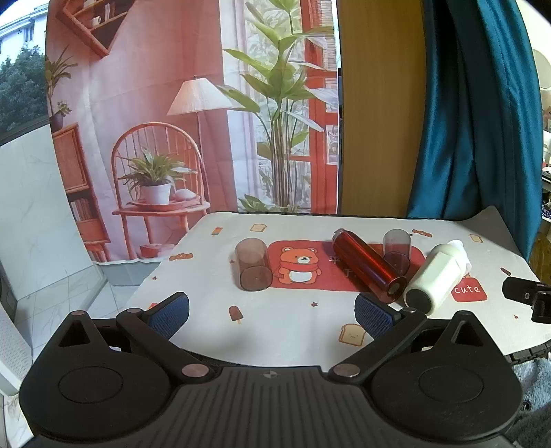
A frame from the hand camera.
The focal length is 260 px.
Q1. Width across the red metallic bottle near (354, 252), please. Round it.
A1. Looks like 0.06 m.

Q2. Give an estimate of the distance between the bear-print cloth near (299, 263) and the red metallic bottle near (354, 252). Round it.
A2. ~0.12 m

